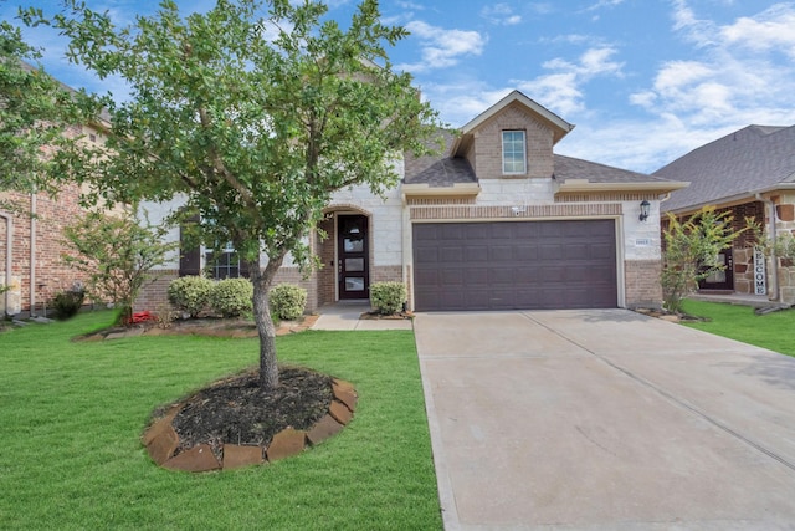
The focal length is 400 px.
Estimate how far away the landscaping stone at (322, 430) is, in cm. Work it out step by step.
Edge pixels: (309, 445), (336, 421)
True size ≈ 30.8 cm
Apparent size = √((336 - 309)² + (445 - 421)²) = 36 px
Distance from the camera = focal length · true size / apparent size = 400 · 30.8 / 36 = 342.2 cm
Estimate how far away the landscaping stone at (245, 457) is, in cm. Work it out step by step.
Edge pixels: (222, 458), (263, 458)
True size ≈ 30.6 cm
Apparent size = 263 - 222 = 41 px
Distance from the camera = focal length · true size / apparent size = 400 · 30.6 / 41 = 298.5 cm
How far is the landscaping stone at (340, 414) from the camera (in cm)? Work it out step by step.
Edge pixels: (329, 404), (351, 420)
True size ≈ 24.3 cm
Apparent size = √((351 - 329)² + (420 - 404)²) = 27 px
Distance from the camera = focal length · true size / apparent size = 400 · 24.3 / 27 = 360.0 cm
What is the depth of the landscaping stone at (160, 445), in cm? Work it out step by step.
Edge pixels: (150, 458), (176, 433)
True size ≈ 28.0 cm
Apparent size = √((176 - 150)² + (458 - 433)²) = 36 px
Distance from the camera = focal length · true size / apparent size = 400 · 28.0 / 36 = 311.1 cm
